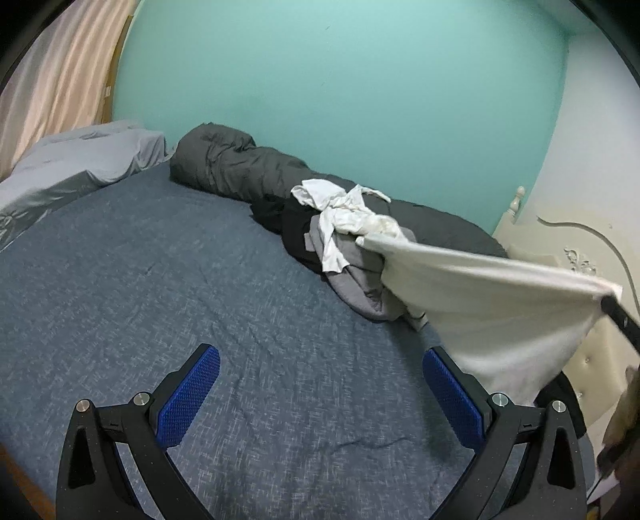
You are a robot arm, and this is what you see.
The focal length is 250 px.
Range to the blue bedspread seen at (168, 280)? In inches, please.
The blue bedspread seen at (168, 280) sits about 18.3 in away.

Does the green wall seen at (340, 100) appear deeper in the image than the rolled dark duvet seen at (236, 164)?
yes

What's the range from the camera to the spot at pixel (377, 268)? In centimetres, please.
Somewhere near 67.2 cm.

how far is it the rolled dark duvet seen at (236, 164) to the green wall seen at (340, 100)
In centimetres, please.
Around 62.1 cm.

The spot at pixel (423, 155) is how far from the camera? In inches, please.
It's about 43.4 in away.

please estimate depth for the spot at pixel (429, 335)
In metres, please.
I'd say 0.631 m.

